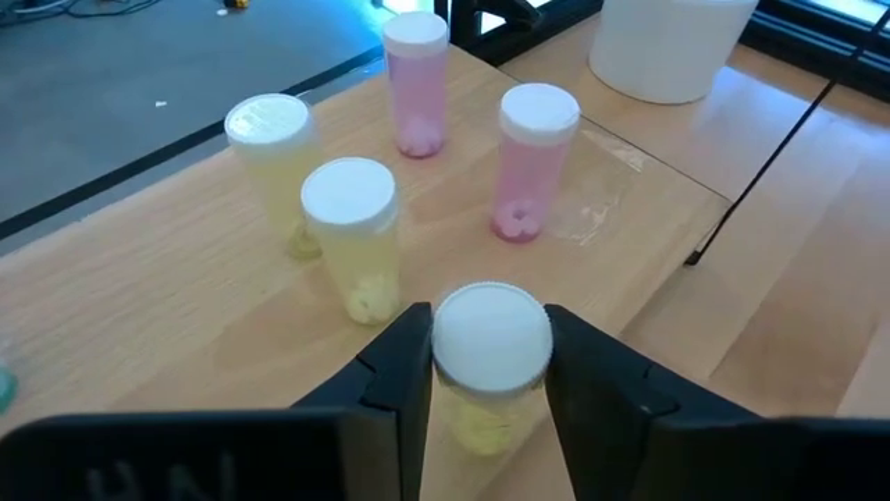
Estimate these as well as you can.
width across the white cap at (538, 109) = 2.6 centimetres
